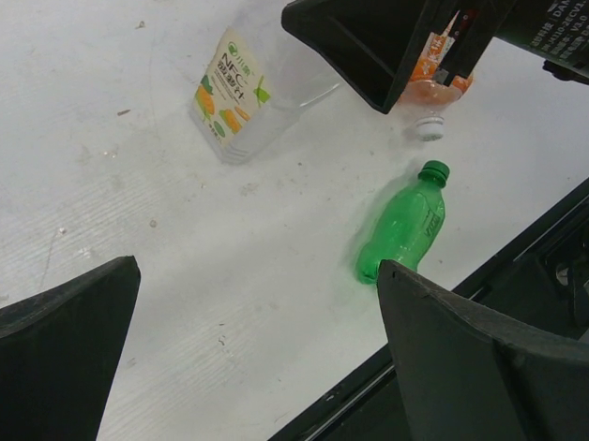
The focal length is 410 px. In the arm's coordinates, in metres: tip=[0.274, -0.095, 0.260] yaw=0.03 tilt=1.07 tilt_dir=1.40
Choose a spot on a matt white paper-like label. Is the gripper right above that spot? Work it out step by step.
Matt white paper-like label: pixel (233, 94)
Where the gripper would land: (175, 274)
Gap right in the image: about 0.021 m
Gap up in the image: about 0.129 m
Image right, in the arm's axes = (cos(yaw), sin(yaw)) = (cos(0.03), sin(0.03)) = (1.000, 0.030)
Image up, in the arm's axes = (-sin(yaw), cos(yaw)) = (-0.030, 1.000)
Move = gap right * image right + gap up * image up = 0.021 * (1.000, 0.030) + 0.129 * (-0.030, 1.000) = (0.017, 0.130) m
Goal = tip + move = (0.274, -0.095) + (0.017, 0.130) = (0.291, 0.035) m
Length of the move = sqrt(0.017^2 + 0.130^2) = 0.131 m
Lined up (within 0.02 m)? 0.131 >= 0.02, so no
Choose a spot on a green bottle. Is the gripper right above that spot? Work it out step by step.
Green bottle: pixel (412, 218)
Where the gripper would land: (175, 274)
Gap right in the image: about 0.231 m
Gap up in the image: about 0.060 m
Image right, in the arm's axes = (cos(yaw), sin(yaw)) = (cos(0.03), sin(0.03)) = (1.000, 0.030)
Image up, in the arm's axes = (-sin(yaw), cos(yaw)) = (-0.030, 1.000)
Move = gap right * image right + gap up * image up = 0.231 * (1.000, 0.030) + 0.060 * (-0.030, 1.000) = (0.229, 0.067) m
Goal = tip + move = (0.274, -0.095) + (0.229, 0.067) = (0.503, -0.028) m
Length of the move = sqrt(0.229^2 + 0.067^2) = 0.239 m
Lined up (within 0.02 m)? 0.239 >= 0.02, so no
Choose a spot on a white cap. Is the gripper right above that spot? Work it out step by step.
White cap: pixel (429, 126)
Where the gripper would land: (175, 274)
Gap right in the image: about 0.264 m
Gap up in the image: about 0.167 m
Image right, in the arm's axes = (cos(yaw), sin(yaw)) = (cos(0.03), sin(0.03)) = (1.000, 0.030)
Image up, in the arm's axes = (-sin(yaw), cos(yaw)) = (-0.030, 1.000)
Move = gap right * image right + gap up * image up = 0.264 * (1.000, 0.030) + 0.167 * (-0.030, 1.000) = (0.259, 0.175) m
Goal = tip + move = (0.274, -0.095) + (0.259, 0.175) = (0.533, 0.080) m
Length of the move = sqrt(0.259^2 + 0.175^2) = 0.313 m
Lined up (within 0.02 m)? 0.313 >= 0.02, so no
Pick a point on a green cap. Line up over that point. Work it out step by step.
Green cap: pixel (434, 169)
Where the gripper would land: (175, 274)
Gap right in the image: about 0.276 m
Gap up in the image: about 0.120 m
Image right, in the arm's axes = (cos(yaw), sin(yaw)) = (cos(0.03), sin(0.03)) = (1.000, 0.030)
Image up, in the arm's axes = (-sin(yaw), cos(yaw)) = (-0.030, 1.000)
Move = gap right * image right + gap up * image up = 0.276 * (1.000, 0.030) + 0.120 * (-0.030, 1.000) = (0.272, 0.128) m
Goal = tip + move = (0.274, -0.095) + (0.272, 0.128) = (0.546, 0.033) m
Length of the move = sqrt(0.272^2 + 0.128^2) = 0.301 m
Lined up to begin with (within 0.02 m)? 0.301 >= 0.02, so no
